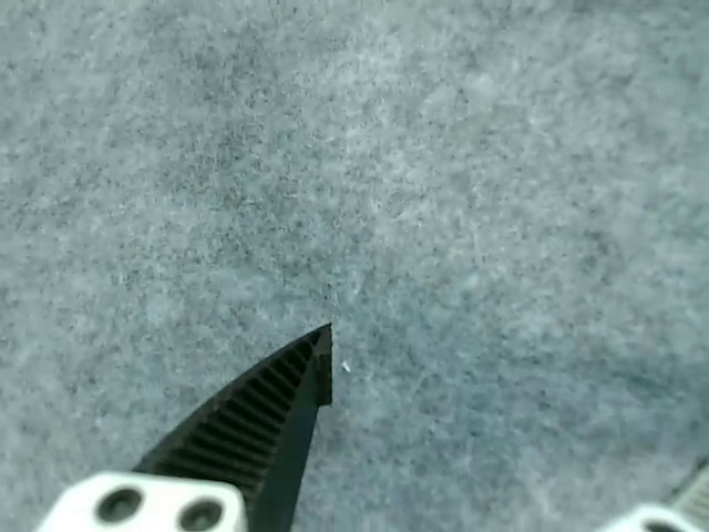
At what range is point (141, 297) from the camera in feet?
0.48

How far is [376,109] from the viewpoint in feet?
0.45

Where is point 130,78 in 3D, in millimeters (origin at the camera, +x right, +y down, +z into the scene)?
(-73, -62, 165)

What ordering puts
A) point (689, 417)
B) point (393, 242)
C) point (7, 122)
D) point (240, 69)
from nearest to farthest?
1. point (689, 417)
2. point (393, 242)
3. point (240, 69)
4. point (7, 122)

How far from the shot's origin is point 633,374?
108 millimetres

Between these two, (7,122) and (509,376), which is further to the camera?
(7,122)

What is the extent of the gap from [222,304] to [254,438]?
5.5 cm

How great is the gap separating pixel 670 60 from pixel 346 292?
0.10m

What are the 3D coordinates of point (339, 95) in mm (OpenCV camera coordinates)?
(-4, -48, 143)

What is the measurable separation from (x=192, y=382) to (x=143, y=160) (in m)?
0.07

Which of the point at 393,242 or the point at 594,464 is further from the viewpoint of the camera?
the point at 393,242

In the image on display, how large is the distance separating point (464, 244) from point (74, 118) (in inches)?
5.35

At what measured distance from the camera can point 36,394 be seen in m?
0.15

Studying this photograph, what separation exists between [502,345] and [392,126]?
0.06 meters

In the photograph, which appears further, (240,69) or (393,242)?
(240,69)

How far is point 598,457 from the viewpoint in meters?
0.11

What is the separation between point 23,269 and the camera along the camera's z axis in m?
0.16

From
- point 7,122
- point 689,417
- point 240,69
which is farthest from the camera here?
point 7,122

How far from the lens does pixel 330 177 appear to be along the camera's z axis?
0.14 metres

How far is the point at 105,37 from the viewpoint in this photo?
0.17m

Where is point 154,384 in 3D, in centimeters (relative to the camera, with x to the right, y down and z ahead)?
(-5.5, 3.3, 13.9)

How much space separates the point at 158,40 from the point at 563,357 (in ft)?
0.51

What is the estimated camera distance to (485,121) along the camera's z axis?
0.13m
